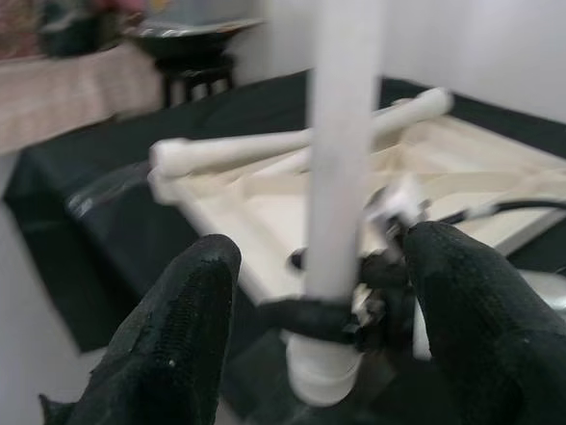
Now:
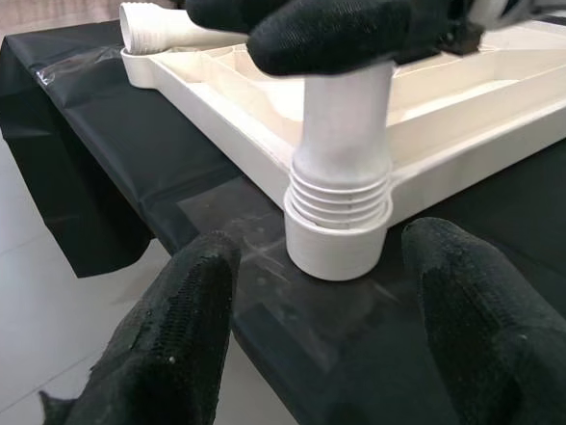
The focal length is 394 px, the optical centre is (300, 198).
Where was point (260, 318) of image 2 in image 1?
out of view
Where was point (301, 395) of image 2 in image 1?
out of view
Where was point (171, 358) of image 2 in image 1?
on the gripper
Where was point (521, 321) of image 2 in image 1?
on the gripper
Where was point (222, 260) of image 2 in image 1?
on the gripper
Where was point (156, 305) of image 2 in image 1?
on the gripper
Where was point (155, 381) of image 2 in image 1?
on the gripper
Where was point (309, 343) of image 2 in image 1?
out of view
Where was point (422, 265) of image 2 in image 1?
on the gripper
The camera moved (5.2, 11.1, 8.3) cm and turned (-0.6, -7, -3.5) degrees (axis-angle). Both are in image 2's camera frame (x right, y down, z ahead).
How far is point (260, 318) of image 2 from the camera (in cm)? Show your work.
In image 1: out of view, so can't triangulate
Estimated depth: about 18.8 cm
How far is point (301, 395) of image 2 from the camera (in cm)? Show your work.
In image 1: out of view, so can't triangulate
Estimated depth: about 15.9 cm
